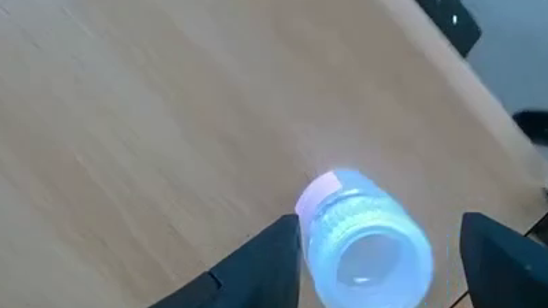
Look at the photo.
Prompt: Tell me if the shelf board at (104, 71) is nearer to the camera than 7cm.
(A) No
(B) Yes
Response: (A)

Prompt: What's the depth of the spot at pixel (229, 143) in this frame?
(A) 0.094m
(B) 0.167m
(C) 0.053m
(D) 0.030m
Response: (B)

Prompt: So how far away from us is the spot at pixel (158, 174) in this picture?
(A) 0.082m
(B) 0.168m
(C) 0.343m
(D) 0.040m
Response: (B)

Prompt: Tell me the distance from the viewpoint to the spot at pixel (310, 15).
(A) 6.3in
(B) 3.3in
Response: (A)

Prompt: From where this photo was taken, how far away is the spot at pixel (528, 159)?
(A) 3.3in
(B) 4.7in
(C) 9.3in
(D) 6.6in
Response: (D)

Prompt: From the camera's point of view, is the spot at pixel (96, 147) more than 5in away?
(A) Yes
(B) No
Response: (A)

